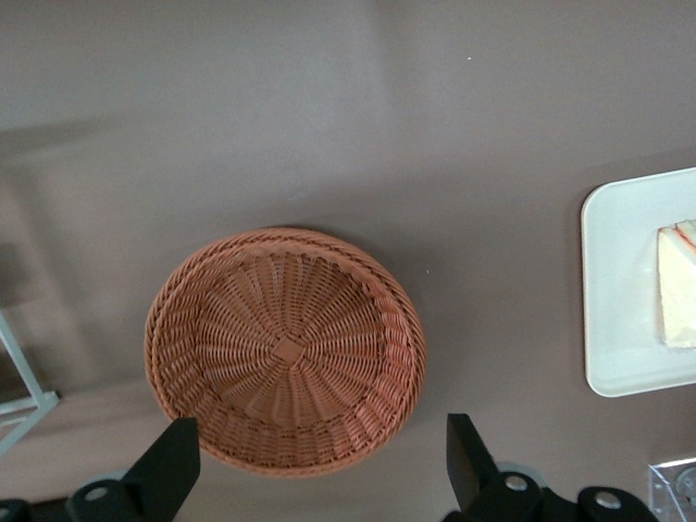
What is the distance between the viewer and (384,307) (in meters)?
0.455

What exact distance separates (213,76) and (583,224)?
16.48 inches

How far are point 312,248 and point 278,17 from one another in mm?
225

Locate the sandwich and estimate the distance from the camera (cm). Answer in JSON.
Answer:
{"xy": [678, 286], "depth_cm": 45.7}

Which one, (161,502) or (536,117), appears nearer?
(161,502)

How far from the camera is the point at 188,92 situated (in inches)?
16.61

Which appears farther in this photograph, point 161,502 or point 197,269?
point 197,269

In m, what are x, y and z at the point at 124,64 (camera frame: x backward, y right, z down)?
(-0.414, -0.224, -0.200)

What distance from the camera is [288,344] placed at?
0.490 metres

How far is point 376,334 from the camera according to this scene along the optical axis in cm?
48.5

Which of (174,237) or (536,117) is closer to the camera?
(536,117)

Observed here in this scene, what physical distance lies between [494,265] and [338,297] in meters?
0.180

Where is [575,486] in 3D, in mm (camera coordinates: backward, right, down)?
(-569, 305, 298)

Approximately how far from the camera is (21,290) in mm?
477

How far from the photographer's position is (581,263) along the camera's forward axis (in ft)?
1.571

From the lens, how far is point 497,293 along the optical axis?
48.7 cm

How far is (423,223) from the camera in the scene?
18.24 inches

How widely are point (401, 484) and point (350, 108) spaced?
0.478 meters
